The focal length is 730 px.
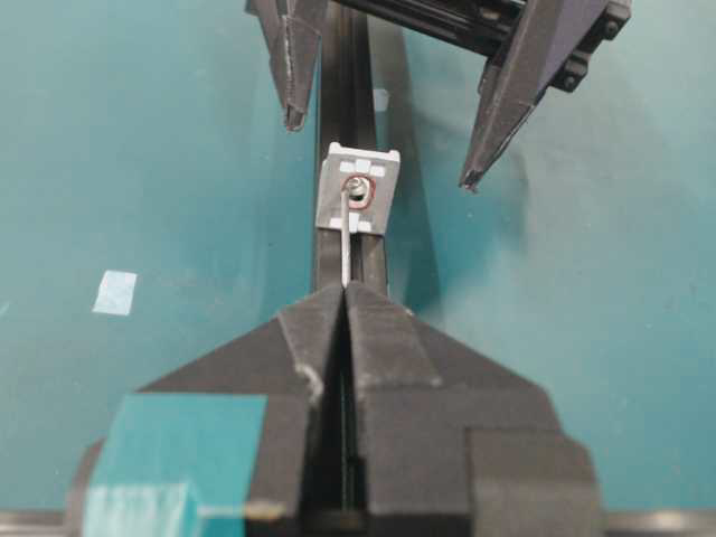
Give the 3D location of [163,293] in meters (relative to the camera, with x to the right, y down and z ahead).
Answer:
(-0.060, 0.005, 0.231)

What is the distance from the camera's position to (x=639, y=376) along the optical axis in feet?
0.79

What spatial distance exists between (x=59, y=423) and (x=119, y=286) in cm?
5.1

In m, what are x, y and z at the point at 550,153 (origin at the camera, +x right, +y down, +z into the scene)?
(0.088, -0.056, 0.322)

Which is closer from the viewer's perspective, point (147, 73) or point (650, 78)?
point (147, 73)

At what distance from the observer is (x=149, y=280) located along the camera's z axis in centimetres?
23.5

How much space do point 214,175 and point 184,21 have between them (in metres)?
0.12

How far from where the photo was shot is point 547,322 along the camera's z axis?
0.820 feet

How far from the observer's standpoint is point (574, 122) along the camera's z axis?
1.131ft

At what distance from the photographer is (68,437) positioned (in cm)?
19.2

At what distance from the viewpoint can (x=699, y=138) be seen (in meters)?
0.35

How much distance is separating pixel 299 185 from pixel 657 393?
14.7 cm

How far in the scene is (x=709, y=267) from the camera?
0.28m

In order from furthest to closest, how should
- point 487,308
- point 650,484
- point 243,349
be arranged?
point 487,308
point 650,484
point 243,349

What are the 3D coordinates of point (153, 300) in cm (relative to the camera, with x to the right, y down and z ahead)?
(-6.3, 0.7, 22.9)

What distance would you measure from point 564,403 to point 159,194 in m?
0.16

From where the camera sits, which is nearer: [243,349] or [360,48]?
[243,349]

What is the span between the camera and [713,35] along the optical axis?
44.2 cm

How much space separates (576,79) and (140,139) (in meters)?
0.17

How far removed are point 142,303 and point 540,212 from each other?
159mm

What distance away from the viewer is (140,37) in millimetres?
335

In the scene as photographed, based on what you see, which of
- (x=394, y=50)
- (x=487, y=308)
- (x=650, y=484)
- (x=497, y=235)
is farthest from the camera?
(x=394, y=50)

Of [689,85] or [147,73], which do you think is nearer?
[147,73]
